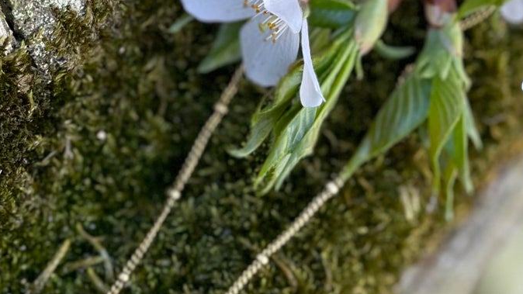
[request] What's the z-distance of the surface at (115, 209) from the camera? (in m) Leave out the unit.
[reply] 0.188
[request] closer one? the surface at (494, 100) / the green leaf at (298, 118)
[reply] green leaf at (298, 118)
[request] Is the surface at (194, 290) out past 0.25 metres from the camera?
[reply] no
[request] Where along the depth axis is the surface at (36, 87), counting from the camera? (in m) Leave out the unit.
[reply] 0.177
